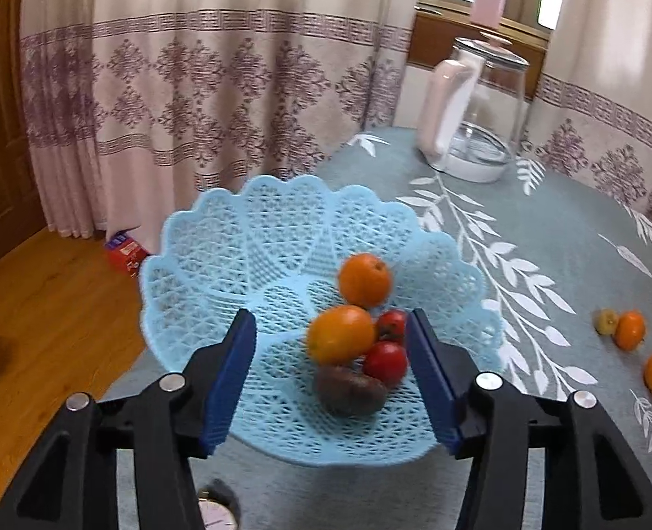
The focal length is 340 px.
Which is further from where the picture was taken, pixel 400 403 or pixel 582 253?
pixel 582 253

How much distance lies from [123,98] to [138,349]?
80.6cm

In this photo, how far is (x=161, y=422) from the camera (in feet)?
0.207

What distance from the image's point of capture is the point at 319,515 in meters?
0.143

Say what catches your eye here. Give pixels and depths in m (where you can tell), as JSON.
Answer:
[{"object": "wristwatch", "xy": [216, 524]}, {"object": "round brown fruit", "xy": [351, 389], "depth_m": 0.169}, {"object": "light blue lattice basket", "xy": [232, 268], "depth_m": 0.236}, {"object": "wooden floor", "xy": [28, 312]}]

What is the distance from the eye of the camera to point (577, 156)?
0.519 m

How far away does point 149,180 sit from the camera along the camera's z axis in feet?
3.257

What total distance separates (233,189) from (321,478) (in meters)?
0.792

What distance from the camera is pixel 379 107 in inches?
24.77

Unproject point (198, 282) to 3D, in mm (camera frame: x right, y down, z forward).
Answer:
(-82, 12, 208)

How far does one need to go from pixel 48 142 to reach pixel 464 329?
1449 mm

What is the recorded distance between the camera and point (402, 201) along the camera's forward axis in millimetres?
361

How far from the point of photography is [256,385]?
0.607ft

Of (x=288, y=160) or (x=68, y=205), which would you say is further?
(x=68, y=205)

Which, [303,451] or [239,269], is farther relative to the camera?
[239,269]

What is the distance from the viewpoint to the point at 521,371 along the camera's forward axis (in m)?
0.222

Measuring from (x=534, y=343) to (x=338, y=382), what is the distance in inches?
7.16

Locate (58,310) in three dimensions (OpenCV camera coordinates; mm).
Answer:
(-988, 198, 961)
